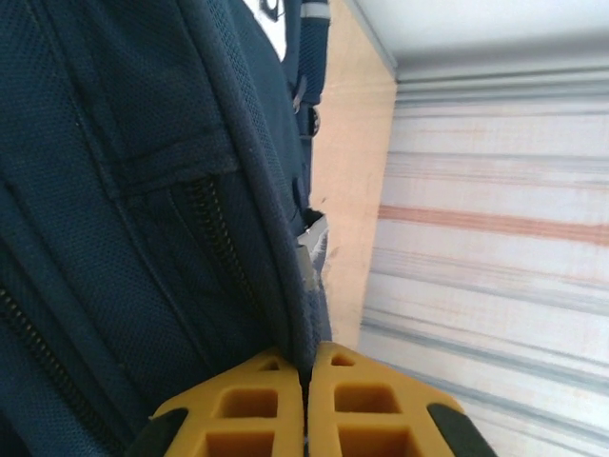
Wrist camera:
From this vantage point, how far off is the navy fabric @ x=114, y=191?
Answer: 7.6 centimetres, roughly.
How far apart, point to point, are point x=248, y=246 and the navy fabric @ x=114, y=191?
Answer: Close to 3.0 centimetres.
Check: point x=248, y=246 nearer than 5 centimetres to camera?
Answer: No.
